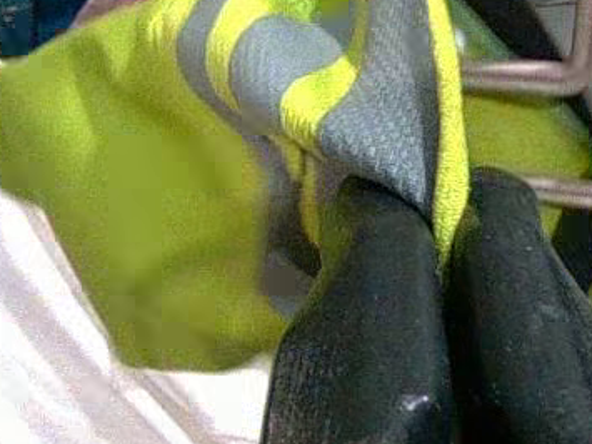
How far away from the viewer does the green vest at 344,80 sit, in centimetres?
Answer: 9.3 cm
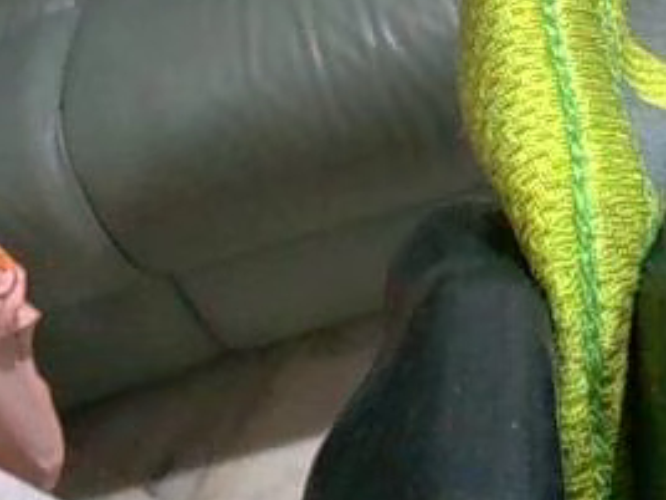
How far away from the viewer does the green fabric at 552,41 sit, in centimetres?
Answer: 8.6 cm
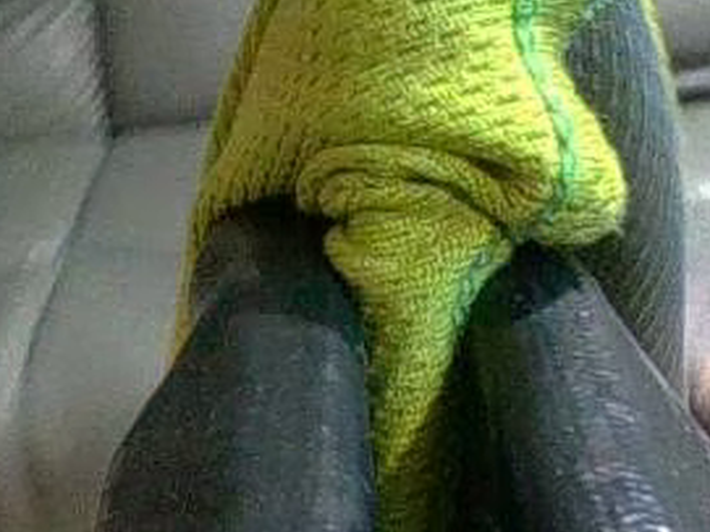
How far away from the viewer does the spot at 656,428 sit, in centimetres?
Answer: 6.4 cm
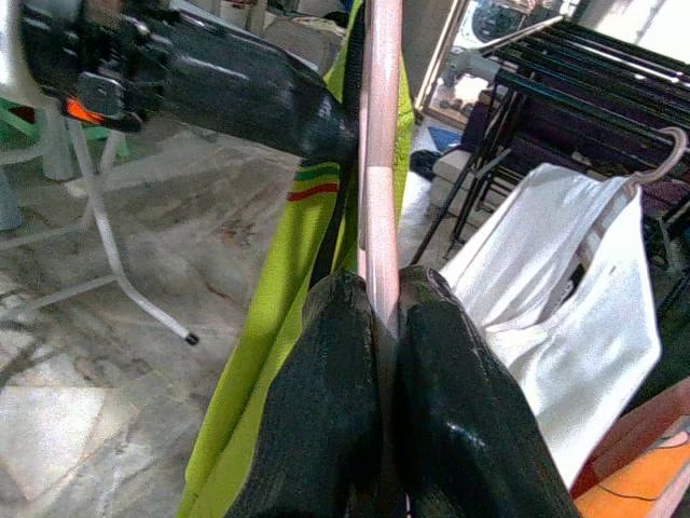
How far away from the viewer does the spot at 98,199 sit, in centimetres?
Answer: 97.4 cm
